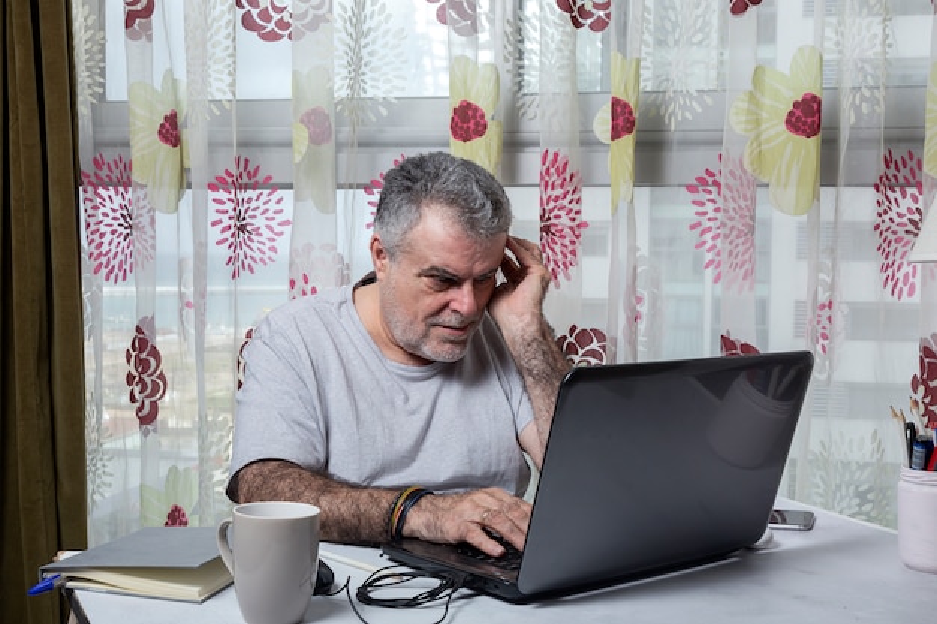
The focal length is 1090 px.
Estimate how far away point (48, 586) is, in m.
1.113
